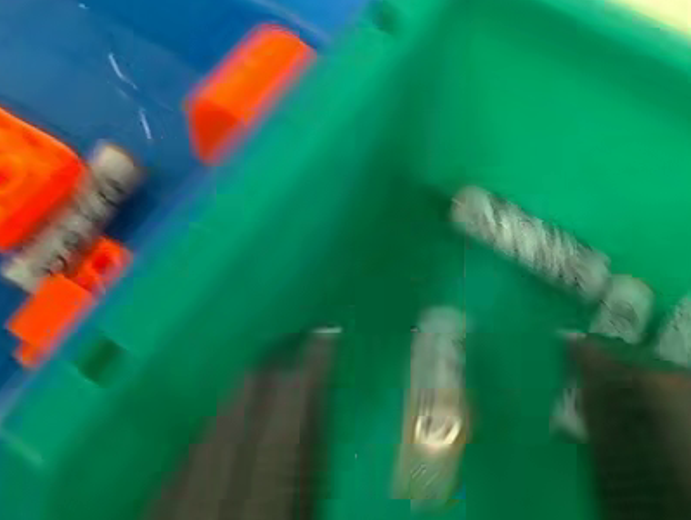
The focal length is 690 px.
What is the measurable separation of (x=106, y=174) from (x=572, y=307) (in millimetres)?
144

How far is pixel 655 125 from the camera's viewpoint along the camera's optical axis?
0.517ft

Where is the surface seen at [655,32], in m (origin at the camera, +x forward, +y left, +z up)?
(0.147, -0.066, 0.048)

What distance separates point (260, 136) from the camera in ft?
0.429

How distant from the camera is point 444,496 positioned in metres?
0.164

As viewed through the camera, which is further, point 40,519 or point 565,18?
point 565,18

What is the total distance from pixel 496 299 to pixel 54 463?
140mm

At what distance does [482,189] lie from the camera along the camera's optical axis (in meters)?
0.208

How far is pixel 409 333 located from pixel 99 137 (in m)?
0.116

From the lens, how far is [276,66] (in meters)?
0.194

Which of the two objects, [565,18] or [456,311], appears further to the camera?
[456,311]

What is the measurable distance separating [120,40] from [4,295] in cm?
10.0

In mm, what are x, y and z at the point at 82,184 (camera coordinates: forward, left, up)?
(198, 76, 22)

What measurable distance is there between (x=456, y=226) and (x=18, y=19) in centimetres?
16.6

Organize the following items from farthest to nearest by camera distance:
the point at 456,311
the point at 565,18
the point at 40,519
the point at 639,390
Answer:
the point at 456,311, the point at 565,18, the point at 40,519, the point at 639,390

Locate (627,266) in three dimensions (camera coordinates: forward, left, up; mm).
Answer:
(197, -81, -2)

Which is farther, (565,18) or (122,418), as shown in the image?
(565,18)

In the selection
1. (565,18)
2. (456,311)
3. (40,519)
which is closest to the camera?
(40,519)

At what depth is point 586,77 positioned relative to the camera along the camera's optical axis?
0.159 metres

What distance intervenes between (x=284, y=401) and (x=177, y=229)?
0.174 feet

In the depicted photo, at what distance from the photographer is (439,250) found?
0.212 m

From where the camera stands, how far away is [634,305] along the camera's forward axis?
0.194 m

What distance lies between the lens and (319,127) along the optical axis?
5.24 inches
